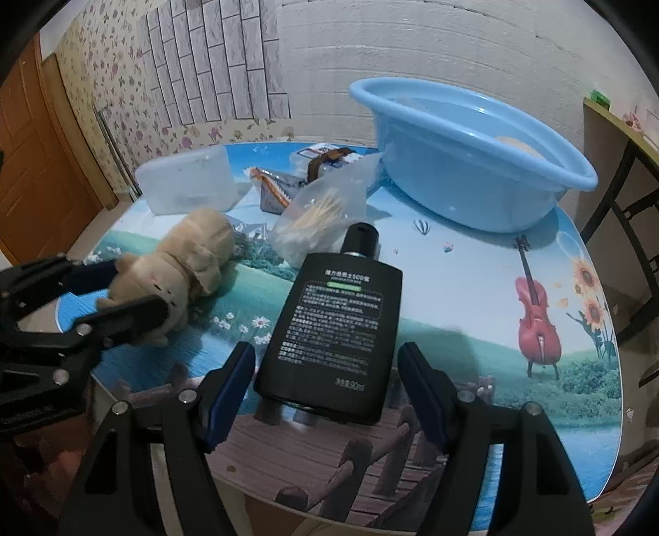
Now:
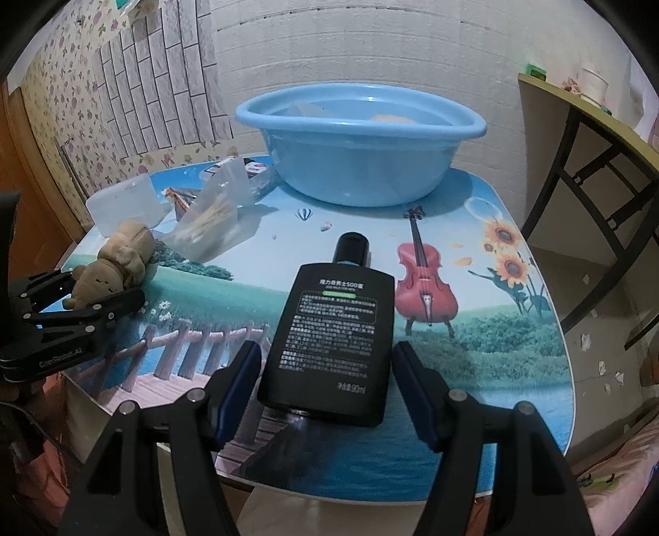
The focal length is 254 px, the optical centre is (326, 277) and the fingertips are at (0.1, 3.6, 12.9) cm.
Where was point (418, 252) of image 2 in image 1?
[531, 289]
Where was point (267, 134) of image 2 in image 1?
[386, 123]
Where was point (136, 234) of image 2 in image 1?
[218, 231]
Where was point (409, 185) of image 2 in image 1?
[521, 217]
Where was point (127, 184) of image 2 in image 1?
[198, 157]
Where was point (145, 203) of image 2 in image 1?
[217, 181]
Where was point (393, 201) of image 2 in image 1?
[506, 229]
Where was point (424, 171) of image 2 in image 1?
[536, 206]
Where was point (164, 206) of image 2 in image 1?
[238, 186]
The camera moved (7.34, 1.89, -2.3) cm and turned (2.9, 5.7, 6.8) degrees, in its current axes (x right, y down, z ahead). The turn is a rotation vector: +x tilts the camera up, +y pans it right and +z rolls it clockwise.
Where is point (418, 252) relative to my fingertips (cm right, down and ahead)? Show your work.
In image 1: (531, 289)
Lens distortion: too large to triangulate
Estimated depth ~ 18.9 cm
Right of the camera ~ 7.2 cm
Down from the camera ~ -2.0 cm
Offset = (right, down, depth) - fingertips = (7.2, -2.0, 18.9) - (0.1, 3.6, 12.9) = (7.1, -5.6, 6.0) cm
Between the fingers? no
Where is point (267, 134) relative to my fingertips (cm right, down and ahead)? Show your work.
In image 1: (386, 123)
Lens distortion: too large to triangulate
Estimated depth ~ 18.4 cm
Right of the camera ~ -4.9 cm
Down from the camera ~ -12.0 cm
Offset = (right, down, depth) - fingertips = (-4.9, -12.0, 18.4) - (0.1, 3.6, 12.9) = (-5.0, -15.6, 5.5) cm
Between the fingers? no
